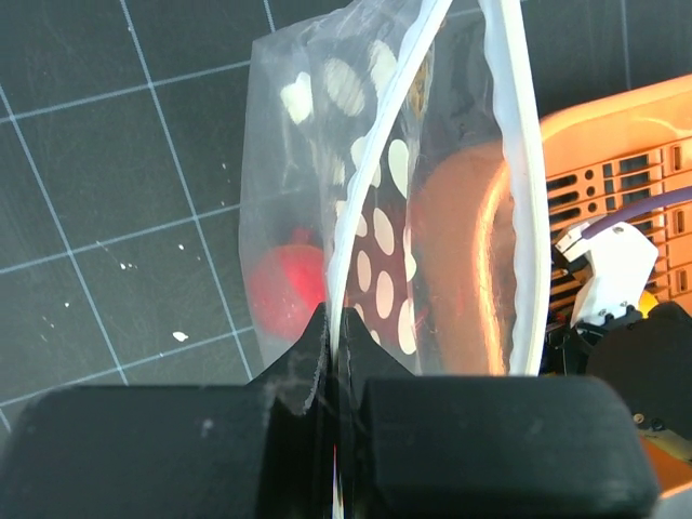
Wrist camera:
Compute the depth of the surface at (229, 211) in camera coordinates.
361 mm.
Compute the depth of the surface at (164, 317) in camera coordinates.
369 mm.
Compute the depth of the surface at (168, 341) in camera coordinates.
374 mm.
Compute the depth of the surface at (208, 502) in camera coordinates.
29 mm.
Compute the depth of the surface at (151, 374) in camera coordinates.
377 mm.
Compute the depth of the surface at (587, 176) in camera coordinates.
399 mm.
